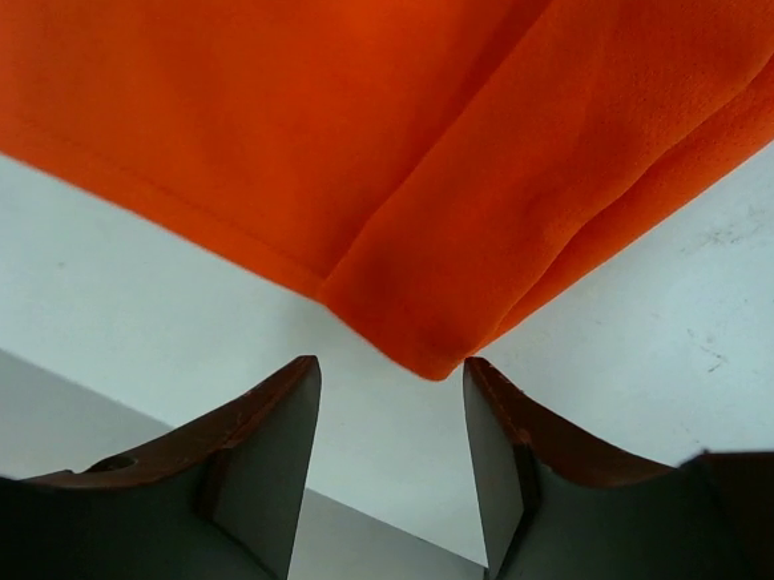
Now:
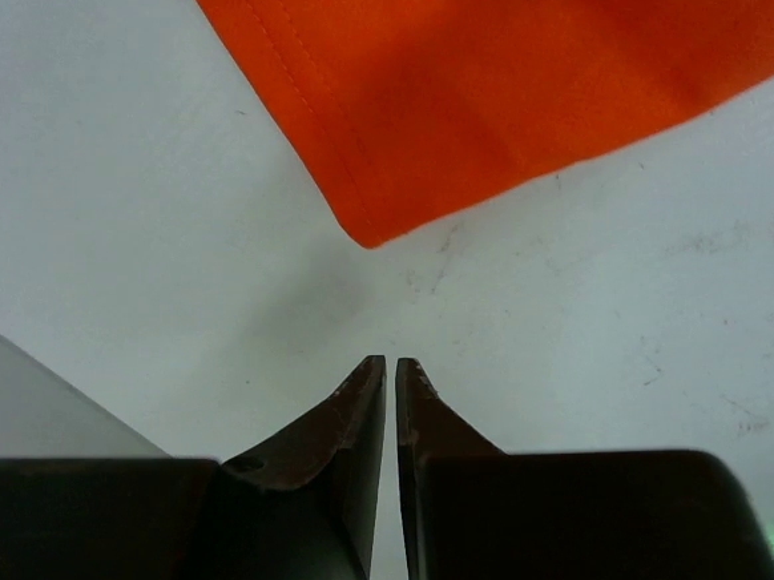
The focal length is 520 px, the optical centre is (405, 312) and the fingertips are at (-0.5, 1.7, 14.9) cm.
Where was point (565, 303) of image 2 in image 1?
[599, 316]
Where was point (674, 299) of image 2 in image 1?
[710, 291]
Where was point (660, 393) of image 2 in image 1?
[729, 376]
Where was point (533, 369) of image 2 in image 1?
[590, 375]
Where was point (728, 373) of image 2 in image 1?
out of view
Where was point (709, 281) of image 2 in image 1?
[741, 268]
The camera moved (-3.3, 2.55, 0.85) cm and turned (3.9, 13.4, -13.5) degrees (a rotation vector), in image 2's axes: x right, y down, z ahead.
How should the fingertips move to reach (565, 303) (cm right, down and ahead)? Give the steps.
Same point in image 1: (599, 316)
Lens distortion: small
With the camera's turn undone = (599, 316) rotated by (-3.9, -13.4, 13.5) degrees = (461, 379)
Shift in x = 461 - 565 = -104 px
Pixels from centre = 461 - 405 = 56 px
Depth = (focal length * move right - pixels from centre * move ahead) / shift = (520 * (-3.3) - 56 * 0.85) / (-104) = (-1716 - 47.6) / (-104) = -1763.6 / (-104) = 17.0 cm
Right of the camera = (x - centre x) * depth / focal length = (565 - 405) * 17.0 / 520 = 5.2 cm
Down from the camera = (y - centre y) * depth / focal length = (303 - 312) * 17.0 / 520 = -0.3 cm
Offset = (right, down, depth) - fingertips = (5.2, -0.3, 17.0) - (-0.5, 1.7, 14.9) = (5.7, -2.0, 2.1) cm
Is that point where the fingertips would close? no
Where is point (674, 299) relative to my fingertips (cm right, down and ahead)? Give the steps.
Same point in image 1: (710, 291)
Lens distortion: small
With the camera's turn undone = (710, 291) rotated by (-3.9, -13.4, 13.5) degrees = (559, 378)
Shift in x = 559 - 674 = -115 px
Pixels from centre = 559 - 405 = 154 px
Depth = (focal length * move right - pixels from centre * move ahead) / shift = (520 * (-3.3) - 154 * 0.85) / (-115) = (-1716 - 130.9) / (-115) = -1846.9 / (-115) = 16.1 cm
Right of the camera = (x - centre x) * depth / focal length = (674 - 405) * 16.1 / 520 = 8.3 cm
Down from the camera = (y - centre y) * depth / focal length = (299 - 312) * 16.1 / 520 = -0.4 cm
Offset = (right, down, depth) - fingertips = (8.3, -0.4, 16.1) - (-0.5, 1.7, 14.9) = (8.8, -2.1, 1.2) cm
Is that point where the fingertips would close? no
